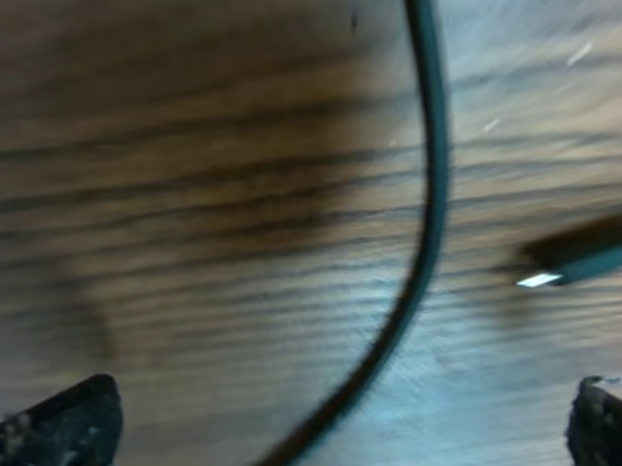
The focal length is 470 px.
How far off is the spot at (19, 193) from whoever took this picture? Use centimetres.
It's about 9.3 centimetres away.
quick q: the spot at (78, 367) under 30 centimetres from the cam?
Yes.
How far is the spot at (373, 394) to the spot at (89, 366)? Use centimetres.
Straight line: 6.6 centimetres.
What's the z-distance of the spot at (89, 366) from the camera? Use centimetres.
Looks like 10.9 centimetres.
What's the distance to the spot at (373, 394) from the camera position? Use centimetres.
Roughly 11.3 centimetres from the viewpoint.
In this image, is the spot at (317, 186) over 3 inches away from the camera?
Yes.
